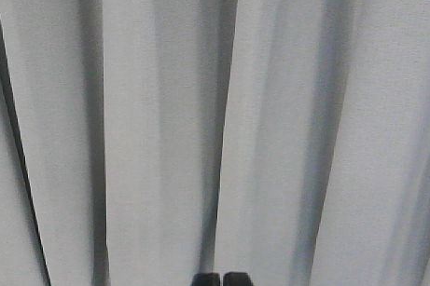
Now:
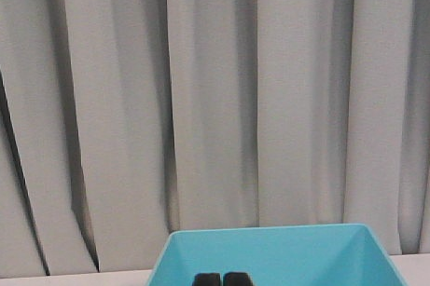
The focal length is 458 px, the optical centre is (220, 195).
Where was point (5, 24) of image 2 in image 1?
[29, 87]
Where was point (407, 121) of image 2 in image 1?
out of view
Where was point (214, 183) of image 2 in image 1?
[257, 281]
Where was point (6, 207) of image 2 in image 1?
[22, 267]
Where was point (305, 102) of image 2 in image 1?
[385, 222]
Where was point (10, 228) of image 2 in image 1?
out of view
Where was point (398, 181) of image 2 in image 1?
out of view
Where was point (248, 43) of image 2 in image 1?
[325, 137]
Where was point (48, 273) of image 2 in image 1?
out of view
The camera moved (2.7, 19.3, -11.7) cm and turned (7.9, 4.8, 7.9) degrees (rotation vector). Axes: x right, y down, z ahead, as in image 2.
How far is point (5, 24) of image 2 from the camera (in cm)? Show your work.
In image 1: (29, 87)
Lens distortion: small
Without the rotation = (29, 87) rotated by (-7.9, -4.8, -7.9) degrees = (-23, 179)
Disparity in y = 179 - 24 = 155 px
Pixels from centre = 179 - 195 = -16 px
Depth = (focal length · move down - pixels from centre · move ahead) / disparity = (458 · 19.3 - (-16) · (-11.7)) / 155 = (8839.4 - 187.2) / 155 = 8652.2 / 155 = 55.8 cm
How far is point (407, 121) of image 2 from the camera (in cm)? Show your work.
In image 1: out of view, so can't triangulate
Depth by eye ≈ 61.8 cm
